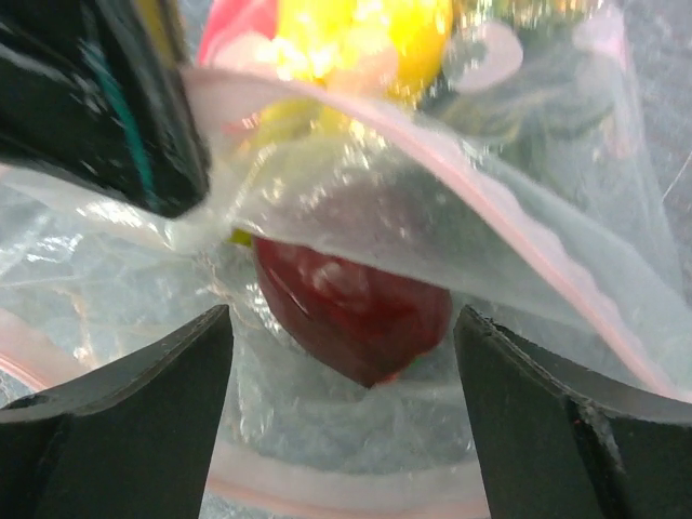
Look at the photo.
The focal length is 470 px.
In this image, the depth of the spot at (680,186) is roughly 25.4 centimeters.
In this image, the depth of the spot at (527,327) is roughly 22.0 centimeters.
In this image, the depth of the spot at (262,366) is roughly 21.2 centimeters.
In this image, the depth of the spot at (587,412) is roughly 6.8 centimeters.
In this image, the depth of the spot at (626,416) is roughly 6.1 centimeters.
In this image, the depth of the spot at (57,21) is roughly 6.2 centimeters.
